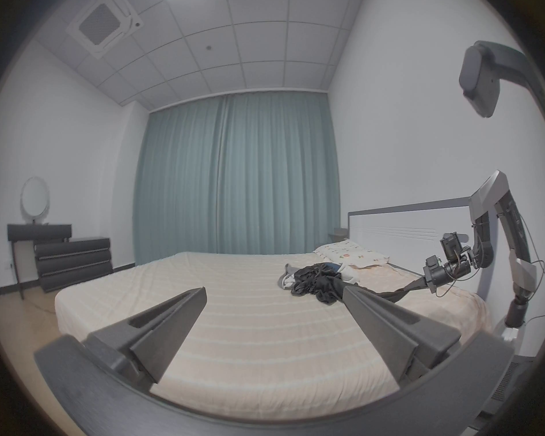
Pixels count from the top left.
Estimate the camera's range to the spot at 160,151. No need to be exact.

Approx. 203 centimeters

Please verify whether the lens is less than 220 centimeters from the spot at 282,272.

Yep

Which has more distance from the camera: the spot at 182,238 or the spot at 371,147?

The spot at 182,238

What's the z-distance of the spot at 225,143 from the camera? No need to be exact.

Approx. 201 centimeters

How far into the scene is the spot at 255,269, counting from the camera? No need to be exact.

Approx. 113 centimeters

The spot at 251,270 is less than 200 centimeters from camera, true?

Yep

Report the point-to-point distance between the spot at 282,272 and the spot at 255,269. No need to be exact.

Approx. 22 centimeters

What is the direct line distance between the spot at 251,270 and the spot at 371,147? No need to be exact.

Approx. 151 centimeters

